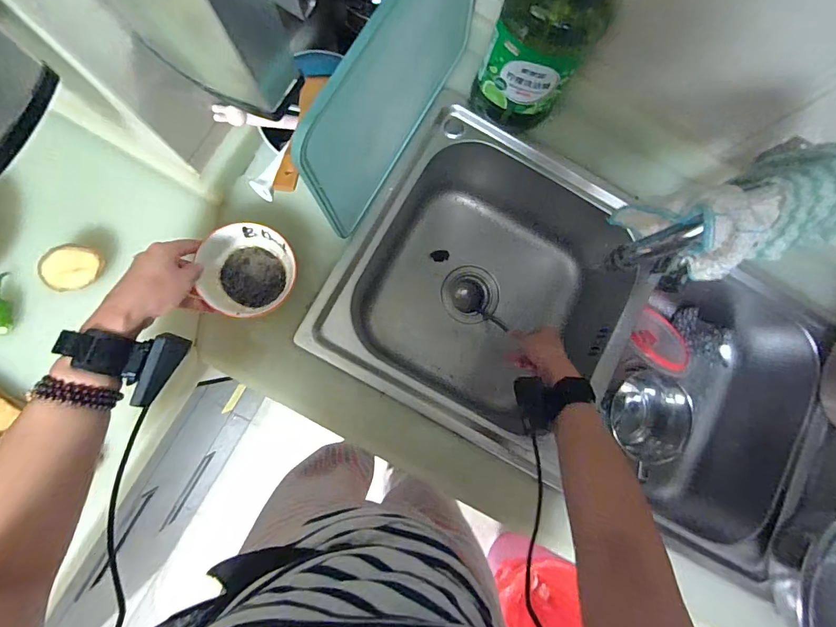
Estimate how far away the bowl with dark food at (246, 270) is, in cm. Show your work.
Edges: (197, 264), (296, 264)
Physical size ≈ 12.3 cm
Size in the image = 296 - 197 = 99 px
Focal length ≈ 410 px
Depth = focal length × physical size / size in the image = 410 × 12.3 / 99 = 50.9 cm
